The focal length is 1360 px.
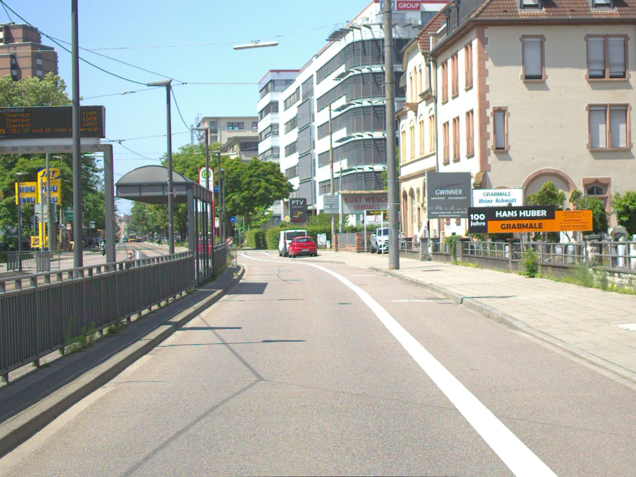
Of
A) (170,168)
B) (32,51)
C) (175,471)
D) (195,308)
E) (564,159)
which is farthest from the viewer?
(564,159)

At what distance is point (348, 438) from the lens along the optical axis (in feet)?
32.4

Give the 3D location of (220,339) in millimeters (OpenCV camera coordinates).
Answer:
(-1358, 1395, 18961)

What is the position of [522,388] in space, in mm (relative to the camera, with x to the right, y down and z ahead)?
(1934, 1413, 12857)

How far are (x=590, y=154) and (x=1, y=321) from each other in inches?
2197

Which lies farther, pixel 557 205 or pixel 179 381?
pixel 557 205

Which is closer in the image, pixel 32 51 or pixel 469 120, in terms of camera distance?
pixel 32 51

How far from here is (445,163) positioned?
78607mm

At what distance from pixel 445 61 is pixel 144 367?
63.2m

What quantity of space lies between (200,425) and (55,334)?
436 cm

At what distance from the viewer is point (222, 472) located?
847cm

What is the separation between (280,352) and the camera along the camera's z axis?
1706 cm

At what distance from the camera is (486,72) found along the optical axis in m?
65.6

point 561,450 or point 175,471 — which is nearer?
point 175,471

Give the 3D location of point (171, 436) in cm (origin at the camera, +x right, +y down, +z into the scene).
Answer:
(-107, 144, 999)

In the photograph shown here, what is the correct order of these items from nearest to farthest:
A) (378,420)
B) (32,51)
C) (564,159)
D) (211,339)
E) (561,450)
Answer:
(561,450), (378,420), (211,339), (32,51), (564,159)

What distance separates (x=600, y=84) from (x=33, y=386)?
56010 mm

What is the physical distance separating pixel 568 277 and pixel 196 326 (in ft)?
48.7

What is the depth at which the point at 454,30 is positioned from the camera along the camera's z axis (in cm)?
7688

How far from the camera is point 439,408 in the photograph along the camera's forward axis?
11600 millimetres

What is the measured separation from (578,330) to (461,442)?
1061 centimetres

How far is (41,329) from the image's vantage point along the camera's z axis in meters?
13.8

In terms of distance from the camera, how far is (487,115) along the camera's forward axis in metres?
65.7
